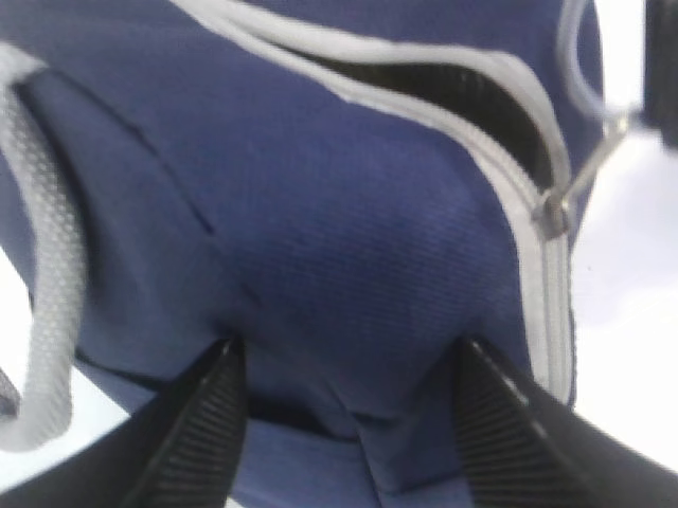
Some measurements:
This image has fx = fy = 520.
distance between the spot at pixel (84, 483) and the spot at pixel (317, 196) (mm) = 59
3D distance between the spot at pixel (106, 461) and the spot at pixel (646, 151) (mm) = 427
lens-to-spot at pixel (78, 417) distance (mm) = 314
